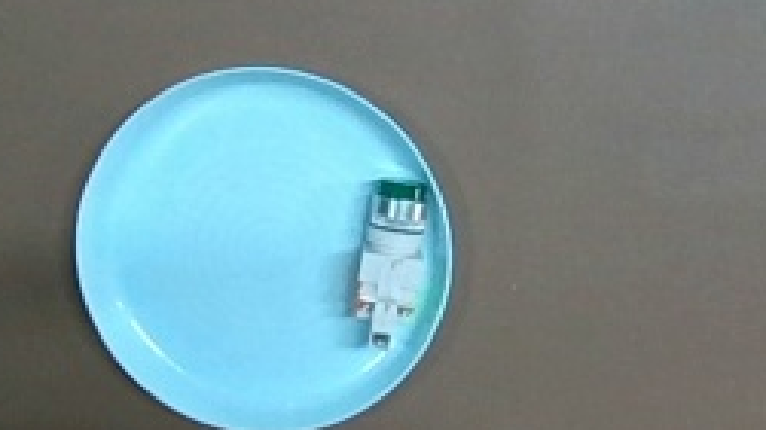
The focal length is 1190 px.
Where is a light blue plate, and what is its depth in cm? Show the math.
Position in the image: (221, 215)
Edges: (77, 251), (450, 251)
Apparent size = 450 - 77 = 373 px
True size ≈ 18.5 cm
Depth = focal length · true size / apparent size = 1190 · 18.5 / 373 = 59.0 cm
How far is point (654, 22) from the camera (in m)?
0.578
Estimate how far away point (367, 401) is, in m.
0.600
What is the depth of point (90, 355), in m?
0.611
